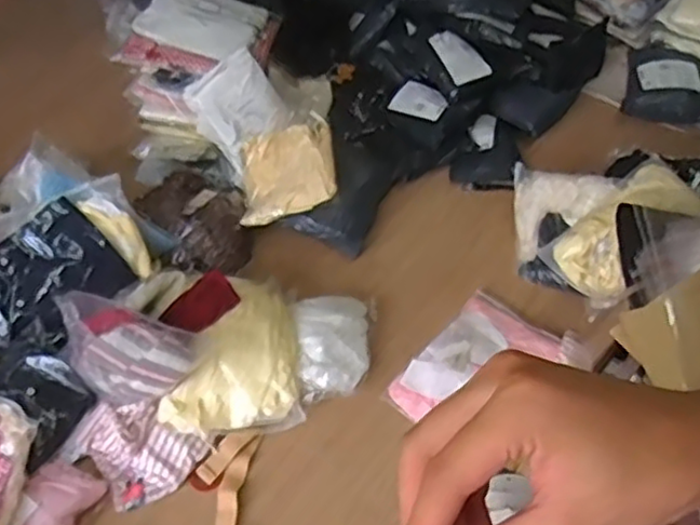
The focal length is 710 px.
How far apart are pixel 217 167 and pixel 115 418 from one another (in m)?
0.651

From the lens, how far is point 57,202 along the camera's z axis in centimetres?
141.1

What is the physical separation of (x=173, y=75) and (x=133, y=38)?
11.5 centimetres

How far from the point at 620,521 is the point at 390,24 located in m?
1.836

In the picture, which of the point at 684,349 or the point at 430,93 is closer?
the point at 684,349

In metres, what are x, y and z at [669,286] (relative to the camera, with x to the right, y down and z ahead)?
(0.339, 0.026, 0.729)

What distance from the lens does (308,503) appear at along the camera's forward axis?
3.885 ft

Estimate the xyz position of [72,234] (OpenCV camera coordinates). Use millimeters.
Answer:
(-530, -49, 1406)

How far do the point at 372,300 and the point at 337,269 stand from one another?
0.148m

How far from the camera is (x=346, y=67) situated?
189.4 cm

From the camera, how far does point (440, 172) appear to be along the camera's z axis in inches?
64.93

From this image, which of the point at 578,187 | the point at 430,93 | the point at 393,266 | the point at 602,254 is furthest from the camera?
the point at 430,93

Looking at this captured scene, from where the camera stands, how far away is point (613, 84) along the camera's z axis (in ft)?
6.074

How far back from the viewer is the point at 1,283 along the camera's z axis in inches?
53.29

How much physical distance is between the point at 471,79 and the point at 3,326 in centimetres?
114.1

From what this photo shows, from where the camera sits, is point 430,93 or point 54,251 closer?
point 54,251

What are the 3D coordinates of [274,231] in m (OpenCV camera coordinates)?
(-0.161, -0.064, 1.565)

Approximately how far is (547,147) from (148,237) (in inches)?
39.40

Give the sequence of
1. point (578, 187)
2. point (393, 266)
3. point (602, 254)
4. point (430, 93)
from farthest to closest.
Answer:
point (430, 93), point (393, 266), point (578, 187), point (602, 254)

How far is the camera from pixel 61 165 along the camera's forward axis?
1471 millimetres

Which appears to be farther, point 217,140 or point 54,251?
point 217,140

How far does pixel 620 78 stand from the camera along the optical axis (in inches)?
72.66

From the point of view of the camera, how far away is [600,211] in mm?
1351
